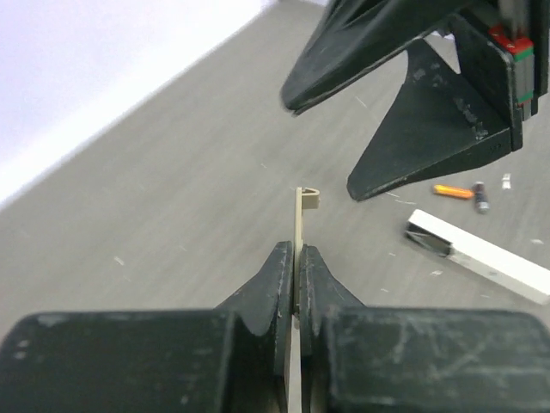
**Need depth of the surface at (x=546, y=38) from the camera. In metres, please.**
about 0.129m

**Need depth of the surface at (x=541, y=341) from the camera. In metres, please.**
about 0.031m

**Need depth of the surface at (x=185, y=190) from the camera. In metres, please.**
about 0.503m

**Need depth of the surface at (x=75, y=261) from the camera. In metres, please.**
about 0.457m

